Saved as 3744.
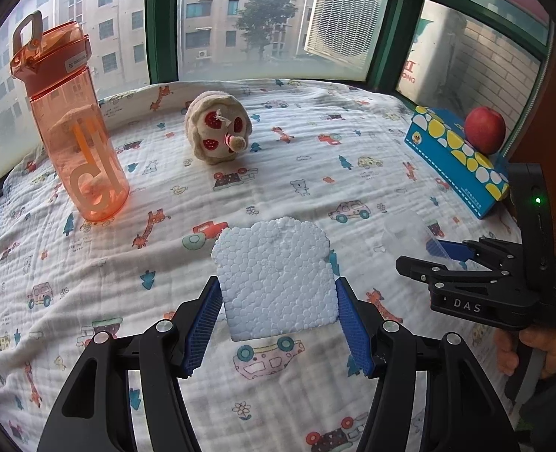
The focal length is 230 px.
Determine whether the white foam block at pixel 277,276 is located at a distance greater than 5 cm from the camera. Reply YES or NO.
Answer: YES.
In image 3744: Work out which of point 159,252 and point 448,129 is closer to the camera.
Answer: point 159,252
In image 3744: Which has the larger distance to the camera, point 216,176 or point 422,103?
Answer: point 422,103
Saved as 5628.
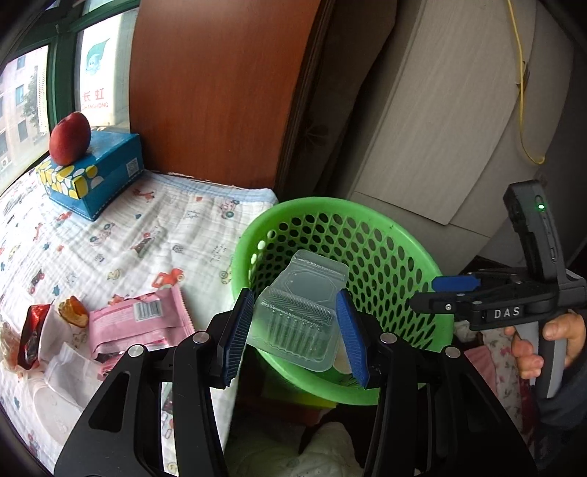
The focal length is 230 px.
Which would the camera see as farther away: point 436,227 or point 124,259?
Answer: point 436,227
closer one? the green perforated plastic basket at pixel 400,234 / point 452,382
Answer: point 452,382
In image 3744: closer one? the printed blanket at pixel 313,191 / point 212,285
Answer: point 212,285
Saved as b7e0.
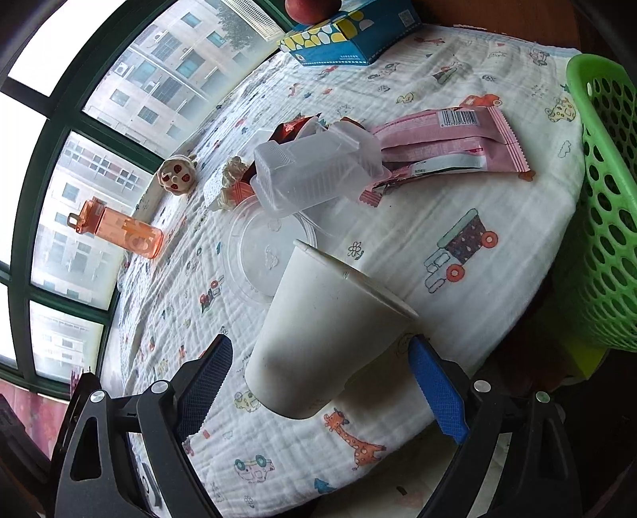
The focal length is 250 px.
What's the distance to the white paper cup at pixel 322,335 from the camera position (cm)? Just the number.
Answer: 10.6
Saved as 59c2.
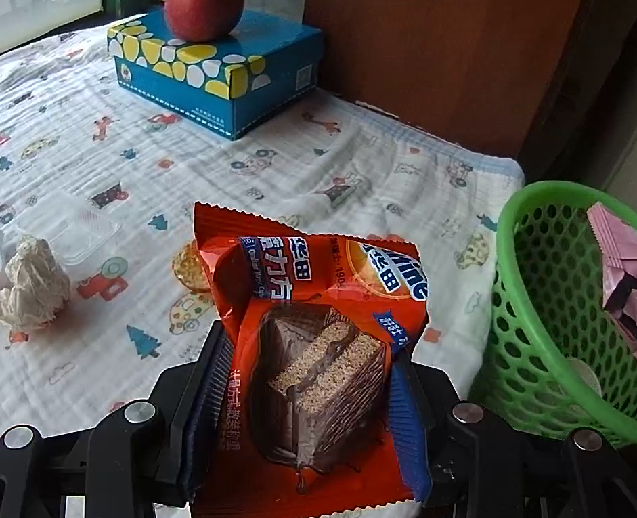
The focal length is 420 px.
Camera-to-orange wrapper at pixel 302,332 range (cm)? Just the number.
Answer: 10.9
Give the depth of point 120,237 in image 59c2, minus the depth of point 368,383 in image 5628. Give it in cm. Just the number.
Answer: 25.1
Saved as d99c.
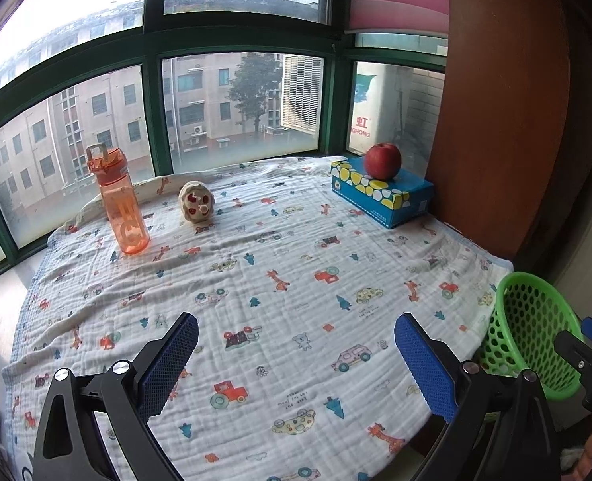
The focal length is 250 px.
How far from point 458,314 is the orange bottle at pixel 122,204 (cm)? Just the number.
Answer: 61.5
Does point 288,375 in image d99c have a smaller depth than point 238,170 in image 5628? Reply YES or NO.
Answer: YES.
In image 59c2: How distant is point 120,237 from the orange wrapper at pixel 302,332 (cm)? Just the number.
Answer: 25.8
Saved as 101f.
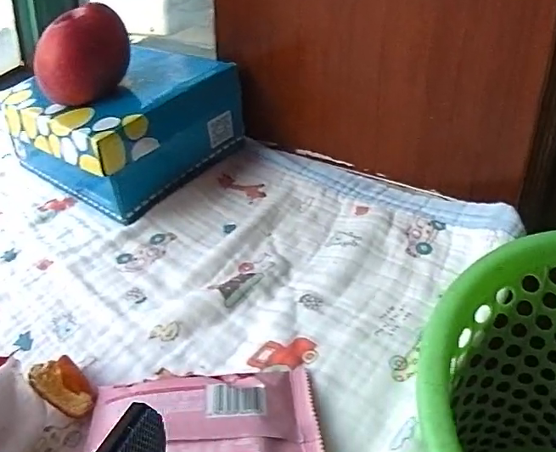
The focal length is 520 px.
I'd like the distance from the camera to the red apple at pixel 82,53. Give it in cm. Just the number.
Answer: 39.4
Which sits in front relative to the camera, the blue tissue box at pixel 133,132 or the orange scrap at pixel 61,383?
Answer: orange scrap
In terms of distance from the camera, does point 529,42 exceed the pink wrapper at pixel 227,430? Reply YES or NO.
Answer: YES.
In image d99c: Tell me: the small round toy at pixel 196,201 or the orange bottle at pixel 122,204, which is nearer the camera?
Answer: orange bottle
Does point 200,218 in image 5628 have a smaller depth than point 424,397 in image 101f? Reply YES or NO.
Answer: NO.
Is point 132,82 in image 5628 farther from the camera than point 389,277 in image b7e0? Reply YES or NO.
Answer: YES.
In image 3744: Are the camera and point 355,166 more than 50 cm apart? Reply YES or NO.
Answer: NO.
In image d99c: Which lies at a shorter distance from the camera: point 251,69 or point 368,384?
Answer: point 368,384
